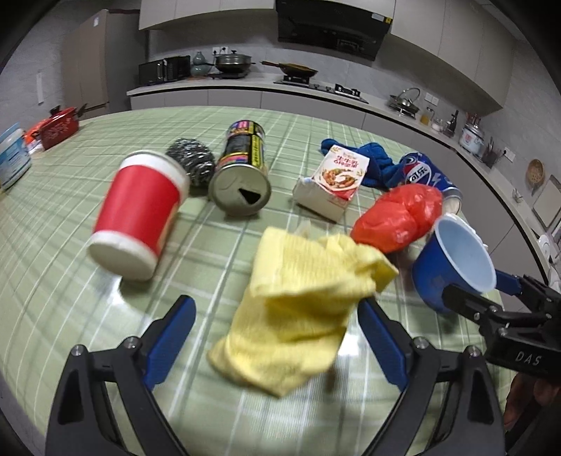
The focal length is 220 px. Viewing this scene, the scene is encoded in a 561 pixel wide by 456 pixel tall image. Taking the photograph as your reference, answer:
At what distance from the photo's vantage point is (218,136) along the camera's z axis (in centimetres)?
31.8

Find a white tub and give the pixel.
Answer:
(12, 154)

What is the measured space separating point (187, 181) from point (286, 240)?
10.0cm

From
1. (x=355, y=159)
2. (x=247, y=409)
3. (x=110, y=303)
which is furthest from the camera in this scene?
(x=355, y=159)

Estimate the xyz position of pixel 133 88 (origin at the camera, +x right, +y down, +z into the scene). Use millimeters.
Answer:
(-1371, -1464, 1361)

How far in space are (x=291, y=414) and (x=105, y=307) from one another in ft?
0.461

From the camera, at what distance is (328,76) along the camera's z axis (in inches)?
58.56

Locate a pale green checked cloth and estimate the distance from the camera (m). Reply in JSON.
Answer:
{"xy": [217, 122], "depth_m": 0.370}

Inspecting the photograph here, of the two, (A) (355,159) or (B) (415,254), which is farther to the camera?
(A) (355,159)

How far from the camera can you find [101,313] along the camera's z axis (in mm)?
109

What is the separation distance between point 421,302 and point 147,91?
6.971ft

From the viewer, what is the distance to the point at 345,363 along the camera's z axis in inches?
4.40

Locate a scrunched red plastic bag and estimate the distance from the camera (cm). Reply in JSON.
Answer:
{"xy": [400, 218], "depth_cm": 14.5}

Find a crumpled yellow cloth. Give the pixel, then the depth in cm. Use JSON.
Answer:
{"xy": [294, 309], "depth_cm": 10.4}

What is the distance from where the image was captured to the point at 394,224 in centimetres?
14.3

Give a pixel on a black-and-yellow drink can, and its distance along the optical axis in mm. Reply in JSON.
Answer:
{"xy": [242, 168], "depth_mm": 160}

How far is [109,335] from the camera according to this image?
100 millimetres

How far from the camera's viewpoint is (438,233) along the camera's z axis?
13.3 centimetres

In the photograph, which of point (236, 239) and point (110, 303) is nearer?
point (110, 303)

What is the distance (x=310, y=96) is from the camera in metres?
1.262

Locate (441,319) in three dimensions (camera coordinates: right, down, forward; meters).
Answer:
(0.144, 0.069, 0.134)

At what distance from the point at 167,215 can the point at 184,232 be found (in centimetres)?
3.4

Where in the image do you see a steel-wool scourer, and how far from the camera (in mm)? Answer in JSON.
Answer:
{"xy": [191, 158], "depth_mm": 192}
